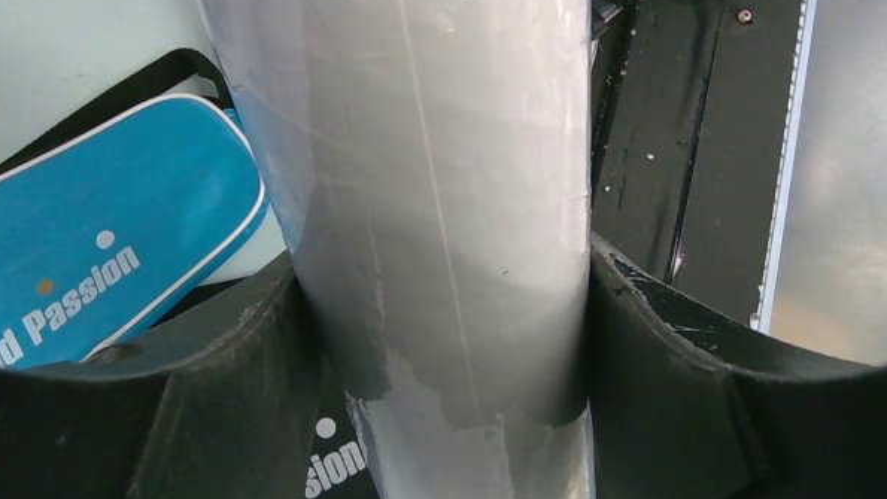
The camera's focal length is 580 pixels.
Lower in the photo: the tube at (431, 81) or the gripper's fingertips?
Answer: The gripper's fingertips are lower in the photo.
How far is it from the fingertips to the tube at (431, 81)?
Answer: Estimated at 78 mm.
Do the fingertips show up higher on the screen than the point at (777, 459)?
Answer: Yes.
